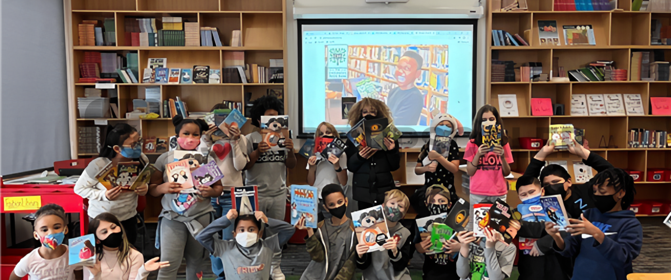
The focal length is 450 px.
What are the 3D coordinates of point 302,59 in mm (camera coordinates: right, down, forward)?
(-377, -906, 5113)

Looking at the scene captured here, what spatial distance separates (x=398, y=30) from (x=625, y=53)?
8.46ft

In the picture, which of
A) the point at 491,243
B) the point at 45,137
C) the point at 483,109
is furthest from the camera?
the point at 45,137

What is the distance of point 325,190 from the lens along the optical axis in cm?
273

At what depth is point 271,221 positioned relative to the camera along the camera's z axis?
2.71 m

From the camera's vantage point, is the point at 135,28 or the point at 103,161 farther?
the point at 135,28

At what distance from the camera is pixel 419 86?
516 centimetres

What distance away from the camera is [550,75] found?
16.7 ft

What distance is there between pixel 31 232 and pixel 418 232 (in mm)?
3517

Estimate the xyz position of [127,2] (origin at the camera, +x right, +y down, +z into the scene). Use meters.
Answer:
(-2.41, -1.59, 5.23)

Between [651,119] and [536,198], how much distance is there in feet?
13.7

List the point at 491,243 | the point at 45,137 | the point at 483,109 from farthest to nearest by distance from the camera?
1. the point at 45,137
2. the point at 483,109
3. the point at 491,243

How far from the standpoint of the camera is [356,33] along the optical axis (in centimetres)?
510

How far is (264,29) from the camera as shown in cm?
522

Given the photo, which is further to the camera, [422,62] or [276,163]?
[422,62]

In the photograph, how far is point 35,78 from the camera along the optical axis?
4.55 meters

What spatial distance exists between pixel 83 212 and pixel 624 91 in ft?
18.6

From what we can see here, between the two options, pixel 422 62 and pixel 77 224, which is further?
pixel 422 62

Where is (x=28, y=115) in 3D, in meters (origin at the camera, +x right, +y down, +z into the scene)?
(-3.01, -0.24, 4.44)

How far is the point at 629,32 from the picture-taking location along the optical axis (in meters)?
5.33

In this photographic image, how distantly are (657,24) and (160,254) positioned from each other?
224 inches

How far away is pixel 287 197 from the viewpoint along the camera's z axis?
3.55 m

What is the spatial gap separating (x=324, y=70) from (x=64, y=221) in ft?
10.8
